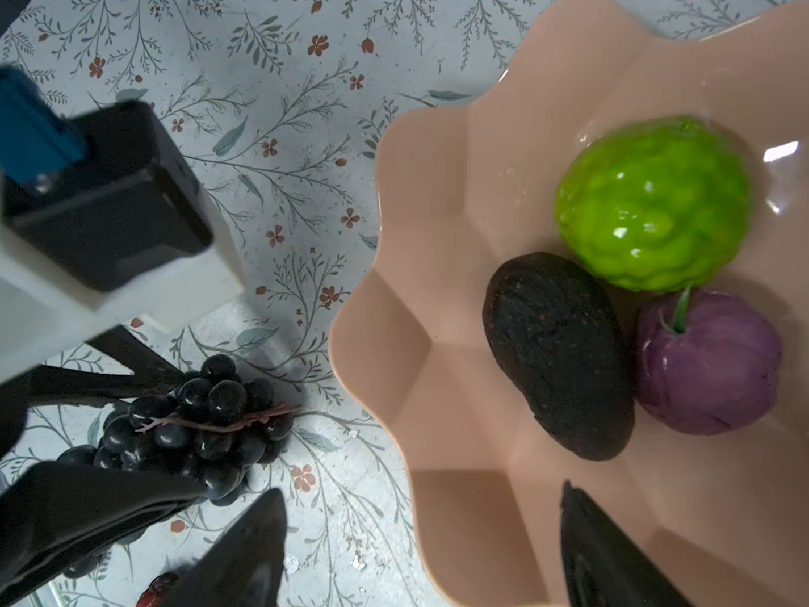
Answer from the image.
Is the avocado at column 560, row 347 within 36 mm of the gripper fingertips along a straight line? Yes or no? No.
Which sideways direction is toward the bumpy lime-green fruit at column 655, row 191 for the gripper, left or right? right
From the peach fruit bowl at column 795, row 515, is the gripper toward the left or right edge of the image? left
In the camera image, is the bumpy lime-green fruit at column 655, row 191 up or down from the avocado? up
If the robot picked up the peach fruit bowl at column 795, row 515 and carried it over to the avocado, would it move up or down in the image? up
